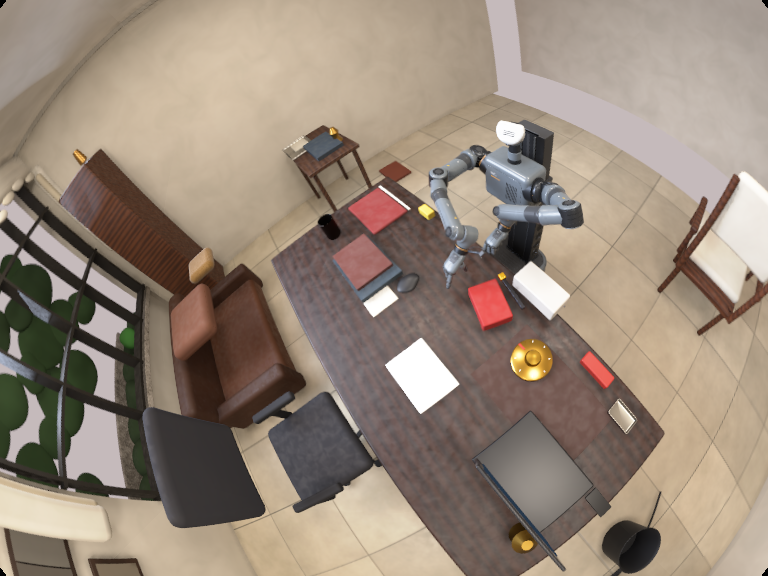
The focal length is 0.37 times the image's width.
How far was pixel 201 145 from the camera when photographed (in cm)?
220.6

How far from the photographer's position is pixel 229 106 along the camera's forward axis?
2.113 m

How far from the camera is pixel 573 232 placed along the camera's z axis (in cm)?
209.3

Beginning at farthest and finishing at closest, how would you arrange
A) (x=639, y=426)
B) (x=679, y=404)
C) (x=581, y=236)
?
(x=581, y=236) > (x=679, y=404) > (x=639, y=426)

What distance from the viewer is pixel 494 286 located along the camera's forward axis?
119.9 cm

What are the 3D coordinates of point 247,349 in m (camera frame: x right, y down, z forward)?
(-1.166, 0.525, 2.218)

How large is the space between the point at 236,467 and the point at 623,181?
3952 mm

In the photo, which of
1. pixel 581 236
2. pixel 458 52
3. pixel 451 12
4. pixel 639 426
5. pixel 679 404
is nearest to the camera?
pixel 639 426

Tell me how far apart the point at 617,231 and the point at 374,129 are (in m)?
2.937

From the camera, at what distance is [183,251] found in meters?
2.421

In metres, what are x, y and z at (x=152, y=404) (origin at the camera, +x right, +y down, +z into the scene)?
(-2.048, 1.031, 1.799)

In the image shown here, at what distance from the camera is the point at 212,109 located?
203.2cm

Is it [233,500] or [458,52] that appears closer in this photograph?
[233,500]

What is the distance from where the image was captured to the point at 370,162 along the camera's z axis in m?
3.394

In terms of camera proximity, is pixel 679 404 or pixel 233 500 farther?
pixel 679 404

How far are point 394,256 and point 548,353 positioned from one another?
0.907 m

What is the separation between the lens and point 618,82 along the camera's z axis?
97.24 inches

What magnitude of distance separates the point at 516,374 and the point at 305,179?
3.078 meters

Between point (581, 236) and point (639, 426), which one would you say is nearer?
point (639, 426)

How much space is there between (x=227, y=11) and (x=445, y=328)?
10.311ft

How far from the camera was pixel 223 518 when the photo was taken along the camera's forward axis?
0.700m

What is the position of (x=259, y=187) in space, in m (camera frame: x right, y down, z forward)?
(-1.414, -1.142, 2.906)

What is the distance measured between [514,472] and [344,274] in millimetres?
1236
